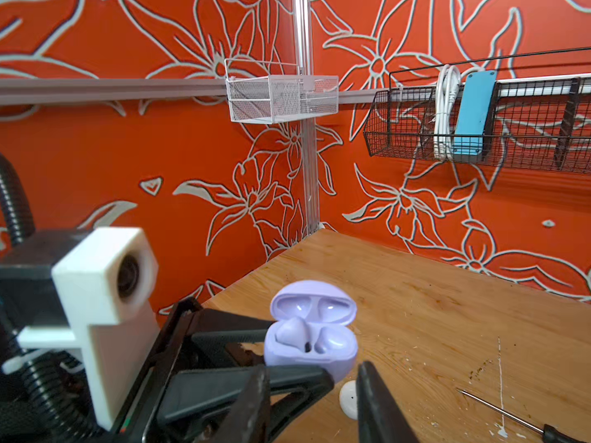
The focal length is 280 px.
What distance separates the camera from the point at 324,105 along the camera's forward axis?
69.4 cm

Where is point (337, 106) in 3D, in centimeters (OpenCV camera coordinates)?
(11.5, -28.8, 72.6)

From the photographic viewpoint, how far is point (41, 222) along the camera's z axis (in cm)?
46.3

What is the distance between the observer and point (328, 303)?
15.4 cm

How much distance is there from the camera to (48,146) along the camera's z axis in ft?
1.48

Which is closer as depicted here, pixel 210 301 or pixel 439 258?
pixel 210 301

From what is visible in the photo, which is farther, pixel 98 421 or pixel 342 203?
pixel 342 203

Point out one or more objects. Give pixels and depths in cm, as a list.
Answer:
- open lilac charging case (310, 339): 14.4 cm

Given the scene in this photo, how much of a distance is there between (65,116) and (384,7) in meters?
0.67

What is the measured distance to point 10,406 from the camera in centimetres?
16.1

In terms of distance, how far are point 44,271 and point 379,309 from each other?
0.55m

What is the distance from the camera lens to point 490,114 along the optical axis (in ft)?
1.61

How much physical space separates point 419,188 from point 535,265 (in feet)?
0.99

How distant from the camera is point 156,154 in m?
0.57

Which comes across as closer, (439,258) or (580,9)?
(580,9)

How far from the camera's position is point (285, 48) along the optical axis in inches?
30.01

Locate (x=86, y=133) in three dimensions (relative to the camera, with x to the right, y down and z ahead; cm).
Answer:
(-34.3, -13.7, 48.1)

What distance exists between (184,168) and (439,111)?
0.54m
